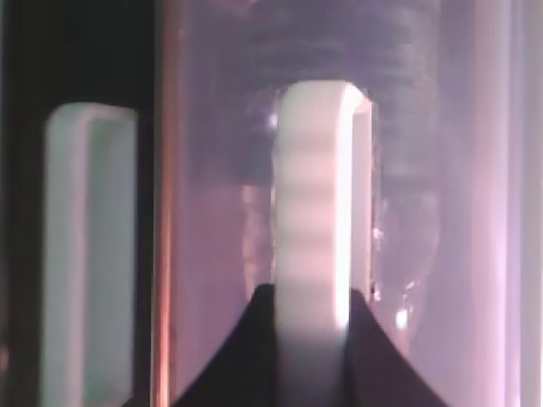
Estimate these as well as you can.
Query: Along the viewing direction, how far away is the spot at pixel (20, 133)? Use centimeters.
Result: 23.2cm
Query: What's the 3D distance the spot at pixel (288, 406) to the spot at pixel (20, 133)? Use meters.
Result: 0.177m
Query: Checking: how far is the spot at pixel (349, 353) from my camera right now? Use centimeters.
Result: 9.2cm
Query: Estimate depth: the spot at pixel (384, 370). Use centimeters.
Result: 8.6cm
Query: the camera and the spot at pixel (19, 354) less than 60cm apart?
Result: yes
